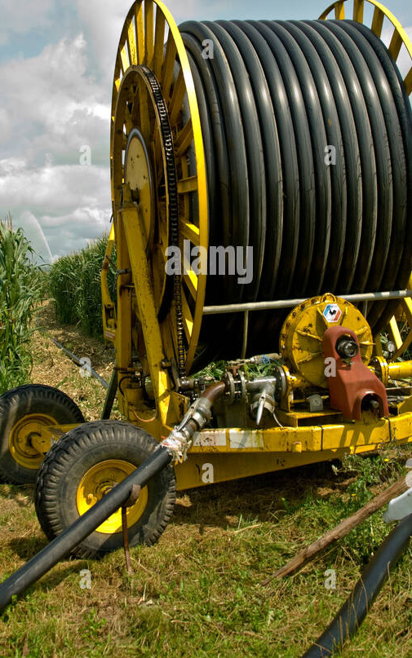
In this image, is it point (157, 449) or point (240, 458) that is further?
point (240, 458)

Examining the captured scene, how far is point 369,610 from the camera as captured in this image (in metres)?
3.19

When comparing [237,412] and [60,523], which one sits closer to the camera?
[60,523]

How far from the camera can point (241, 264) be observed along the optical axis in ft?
15.1

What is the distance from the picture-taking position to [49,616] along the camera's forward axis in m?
3.41

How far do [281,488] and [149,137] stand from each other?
289 cm

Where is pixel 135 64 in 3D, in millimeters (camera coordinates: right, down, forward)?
(-575, -2149, 5521)

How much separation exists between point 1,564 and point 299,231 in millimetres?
2814

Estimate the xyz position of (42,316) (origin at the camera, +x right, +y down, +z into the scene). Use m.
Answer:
(-4.21, -0.33, 17.80)

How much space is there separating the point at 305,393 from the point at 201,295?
0.98 m

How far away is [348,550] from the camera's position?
3.81 metres

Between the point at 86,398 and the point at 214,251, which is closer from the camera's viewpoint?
the point at 214,251

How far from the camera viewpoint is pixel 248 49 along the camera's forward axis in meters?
4.78

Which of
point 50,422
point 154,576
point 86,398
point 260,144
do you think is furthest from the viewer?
point 86,398

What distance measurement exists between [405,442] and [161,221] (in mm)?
2325

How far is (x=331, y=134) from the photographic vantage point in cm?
472

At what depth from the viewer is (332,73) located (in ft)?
15.8

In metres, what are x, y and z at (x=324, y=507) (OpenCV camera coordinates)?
(0.74, 1.12, 4.40)

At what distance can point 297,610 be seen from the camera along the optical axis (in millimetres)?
3393

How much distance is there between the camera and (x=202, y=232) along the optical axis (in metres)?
4.17

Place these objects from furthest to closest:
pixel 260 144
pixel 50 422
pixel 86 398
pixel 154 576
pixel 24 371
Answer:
1. pixel 86 398
2. pixel 24 371
3. pixel 50 422
4. pixel 260 144
5. pixel 154 576

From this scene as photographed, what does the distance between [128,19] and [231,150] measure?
6.17 ft

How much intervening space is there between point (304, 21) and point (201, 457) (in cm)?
346
